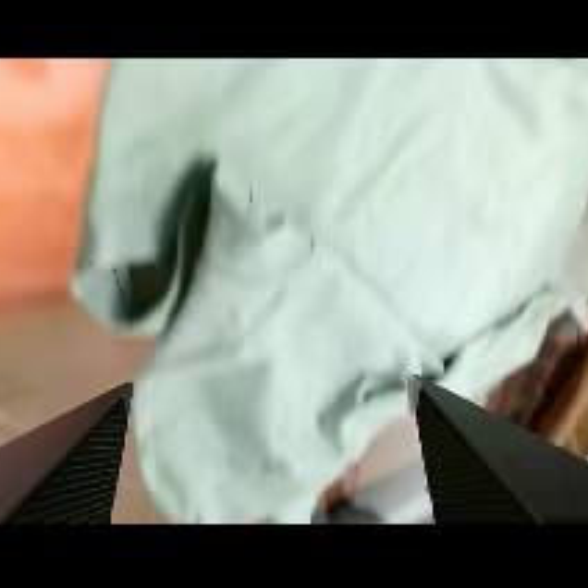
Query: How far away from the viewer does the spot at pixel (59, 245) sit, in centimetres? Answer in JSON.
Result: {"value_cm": 26.6}
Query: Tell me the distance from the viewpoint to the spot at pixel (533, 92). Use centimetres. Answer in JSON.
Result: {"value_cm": 53.3}
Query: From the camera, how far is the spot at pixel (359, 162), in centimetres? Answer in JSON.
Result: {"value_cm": 39.8}
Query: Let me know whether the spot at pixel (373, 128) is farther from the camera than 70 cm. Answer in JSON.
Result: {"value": false}
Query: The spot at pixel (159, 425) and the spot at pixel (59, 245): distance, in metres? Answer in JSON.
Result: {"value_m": 0.122}
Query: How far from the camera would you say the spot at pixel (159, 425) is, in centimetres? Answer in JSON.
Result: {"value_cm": 34.7}
